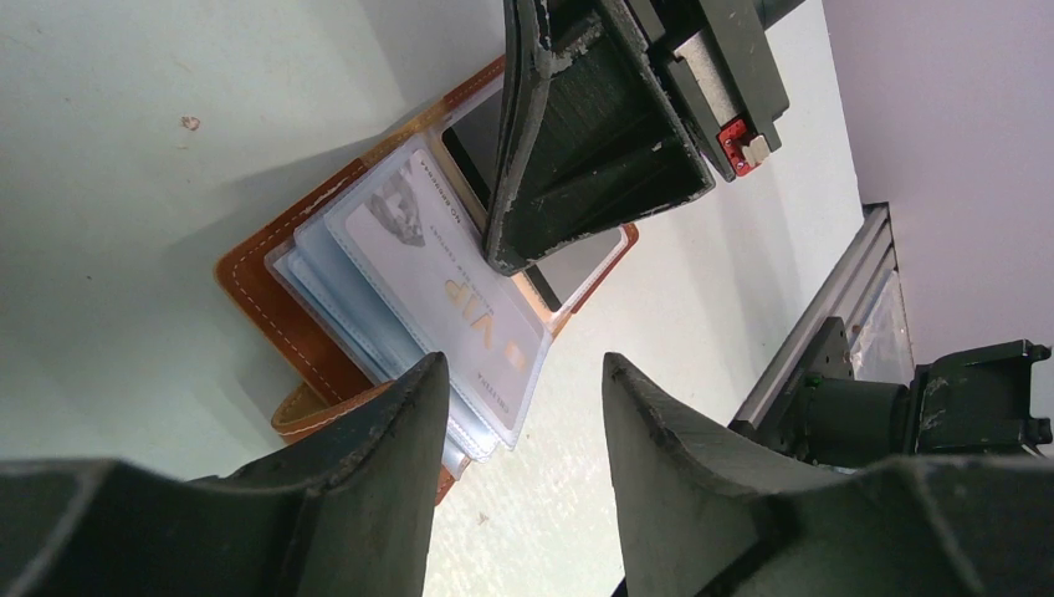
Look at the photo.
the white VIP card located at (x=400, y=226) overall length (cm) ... 9.4
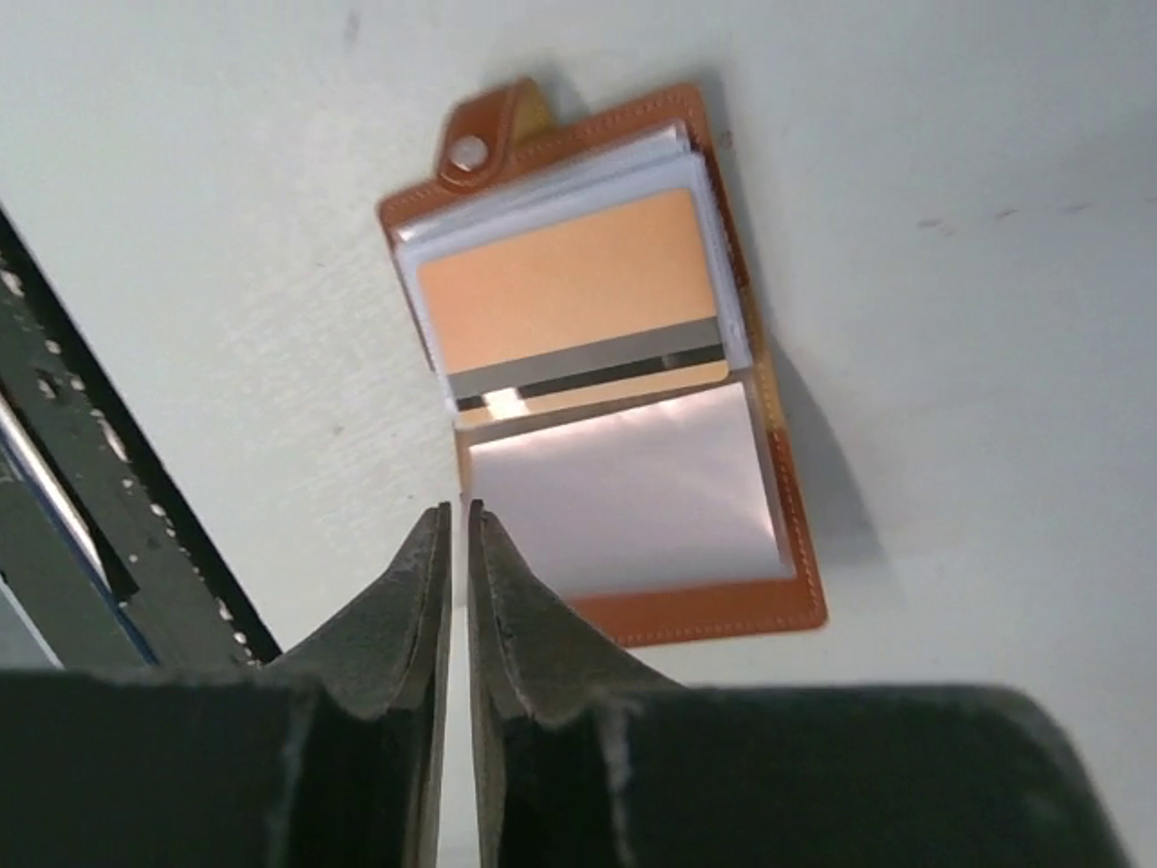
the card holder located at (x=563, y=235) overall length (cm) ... 16.7
